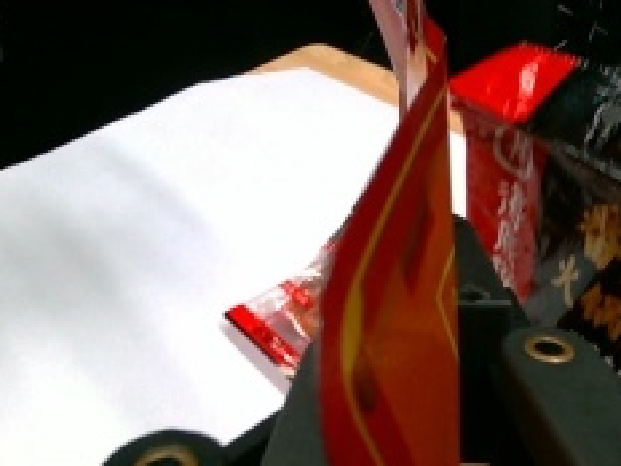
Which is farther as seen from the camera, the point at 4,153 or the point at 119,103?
the point at 119,103

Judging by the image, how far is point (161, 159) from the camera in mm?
568

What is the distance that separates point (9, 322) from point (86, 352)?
75 millimetres

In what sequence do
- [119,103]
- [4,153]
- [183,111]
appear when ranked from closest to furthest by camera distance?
[183,111] → [4,153] → [119,103]

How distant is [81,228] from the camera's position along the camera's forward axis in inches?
19.88

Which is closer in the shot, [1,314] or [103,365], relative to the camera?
[103,365]

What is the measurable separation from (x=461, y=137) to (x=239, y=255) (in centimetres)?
23.8

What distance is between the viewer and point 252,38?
1.537m

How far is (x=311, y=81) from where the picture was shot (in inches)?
25.47

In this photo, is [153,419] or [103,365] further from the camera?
[103,365]

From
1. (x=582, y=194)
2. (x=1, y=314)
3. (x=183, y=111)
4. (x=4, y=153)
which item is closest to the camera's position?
(x=582, y=194)

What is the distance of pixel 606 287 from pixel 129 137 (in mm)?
515

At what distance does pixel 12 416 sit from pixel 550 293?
325mm

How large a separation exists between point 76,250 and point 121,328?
106mm

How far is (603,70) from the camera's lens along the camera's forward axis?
0.176 meters

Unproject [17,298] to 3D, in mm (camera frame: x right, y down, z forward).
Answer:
(-215, 48, 454)

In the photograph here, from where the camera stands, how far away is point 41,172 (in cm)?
58.1

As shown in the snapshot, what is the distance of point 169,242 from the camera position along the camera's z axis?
47.6cm

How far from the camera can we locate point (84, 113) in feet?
4.413

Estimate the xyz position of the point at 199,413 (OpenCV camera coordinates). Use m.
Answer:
(-0.064, 0.106, 0.353)

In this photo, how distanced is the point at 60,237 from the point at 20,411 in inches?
6.53

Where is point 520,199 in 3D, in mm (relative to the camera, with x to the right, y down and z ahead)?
(85, -14, 228)

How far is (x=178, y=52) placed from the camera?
143.0cm
